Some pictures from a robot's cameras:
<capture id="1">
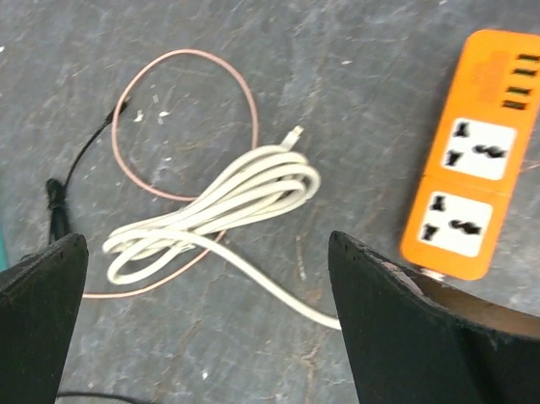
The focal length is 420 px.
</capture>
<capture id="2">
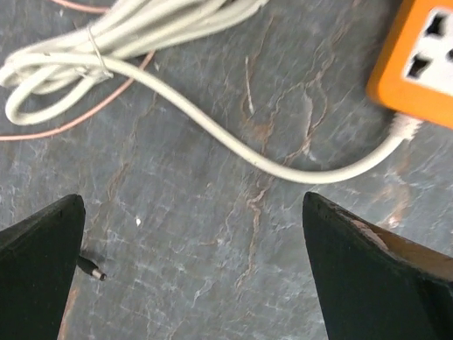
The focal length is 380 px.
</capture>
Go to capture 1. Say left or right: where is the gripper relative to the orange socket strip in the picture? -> left
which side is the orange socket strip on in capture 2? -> right
